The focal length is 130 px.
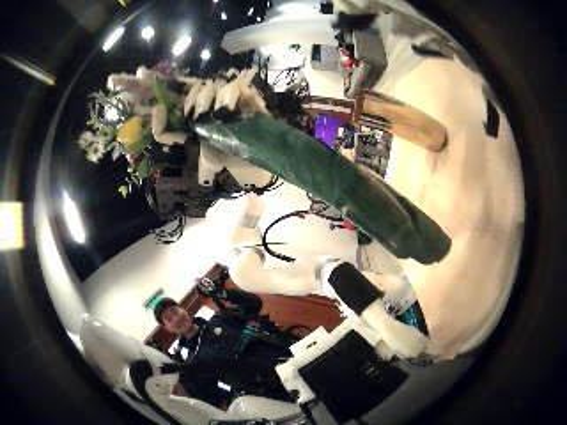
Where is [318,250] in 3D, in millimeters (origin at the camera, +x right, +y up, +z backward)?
(610, -651, -2030)

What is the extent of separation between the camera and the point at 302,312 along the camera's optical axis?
1.28 m

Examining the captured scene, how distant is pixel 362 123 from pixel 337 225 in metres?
1.76

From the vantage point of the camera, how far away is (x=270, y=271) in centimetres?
42.0

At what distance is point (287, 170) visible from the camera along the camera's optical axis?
0.10 m

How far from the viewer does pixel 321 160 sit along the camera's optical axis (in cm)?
8.3

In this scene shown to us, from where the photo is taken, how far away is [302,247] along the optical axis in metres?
2.07

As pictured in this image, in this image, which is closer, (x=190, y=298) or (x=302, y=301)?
(x=190, y=298)

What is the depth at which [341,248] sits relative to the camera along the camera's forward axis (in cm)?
202.8

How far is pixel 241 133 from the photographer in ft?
0.30

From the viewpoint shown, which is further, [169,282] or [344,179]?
[169,282]

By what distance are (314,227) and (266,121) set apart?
2.27m

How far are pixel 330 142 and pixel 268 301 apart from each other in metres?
2.31

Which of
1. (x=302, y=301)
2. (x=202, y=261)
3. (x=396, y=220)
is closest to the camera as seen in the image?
(x=396, y=220)

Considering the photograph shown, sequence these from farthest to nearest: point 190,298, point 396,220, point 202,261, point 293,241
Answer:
point 293,241 > point 202,261 > point 190,298 > point 396,220

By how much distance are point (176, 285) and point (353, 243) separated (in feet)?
8.84

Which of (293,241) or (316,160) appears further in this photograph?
(293,241)

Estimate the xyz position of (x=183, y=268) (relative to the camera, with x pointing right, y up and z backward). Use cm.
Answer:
(-134.2, -82.4, -153.0)

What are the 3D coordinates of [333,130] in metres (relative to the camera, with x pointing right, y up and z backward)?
(0.781, 1.137, -1.671)

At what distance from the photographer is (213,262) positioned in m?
1.71

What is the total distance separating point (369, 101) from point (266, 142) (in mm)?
333

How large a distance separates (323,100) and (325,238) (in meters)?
3.88

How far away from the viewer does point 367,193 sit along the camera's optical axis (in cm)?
7.8
